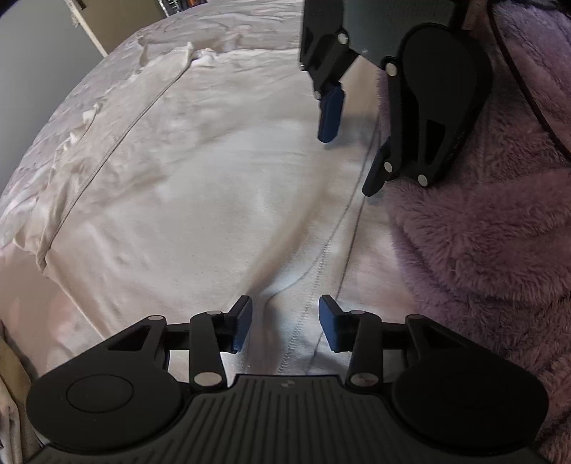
depth reading for the surface at [308, 25]: 5.4 inches
depth reading for the surface at [147, 68]: 16.9 inches
depth reading for the surface at [160, 264]: 8.8 inches
depth reading for the surface at [263, 393]: 2.2 inches
depth reading for the surface at [320, 222]: 8.2 inches
